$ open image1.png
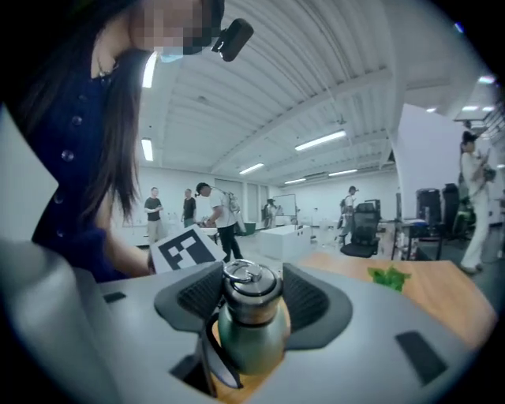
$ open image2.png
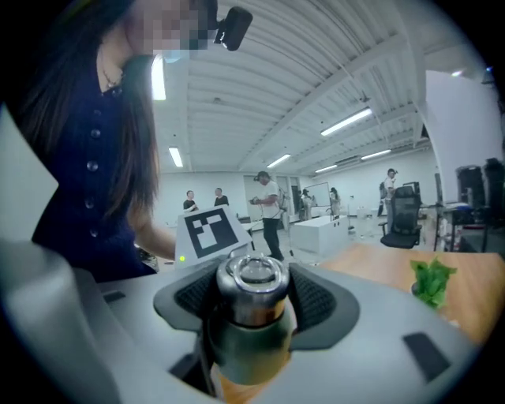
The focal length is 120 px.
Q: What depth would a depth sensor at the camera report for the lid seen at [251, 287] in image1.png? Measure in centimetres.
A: 7
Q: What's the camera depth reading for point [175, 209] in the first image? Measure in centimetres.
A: 339
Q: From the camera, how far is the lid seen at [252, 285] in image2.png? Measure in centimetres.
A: 6
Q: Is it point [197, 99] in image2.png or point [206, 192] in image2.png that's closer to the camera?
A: point [197, 99] in image2.png
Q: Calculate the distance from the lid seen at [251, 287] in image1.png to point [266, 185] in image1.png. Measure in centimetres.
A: 538
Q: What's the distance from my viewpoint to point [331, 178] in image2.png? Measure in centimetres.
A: 466
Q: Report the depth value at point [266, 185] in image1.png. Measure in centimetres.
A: 535
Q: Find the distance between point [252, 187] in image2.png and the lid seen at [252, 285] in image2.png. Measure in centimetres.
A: 462
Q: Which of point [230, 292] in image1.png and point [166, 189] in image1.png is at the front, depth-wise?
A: point [230, 292] in image1.png
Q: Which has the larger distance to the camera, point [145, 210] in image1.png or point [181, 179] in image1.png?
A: point [181, 179] in image1.png
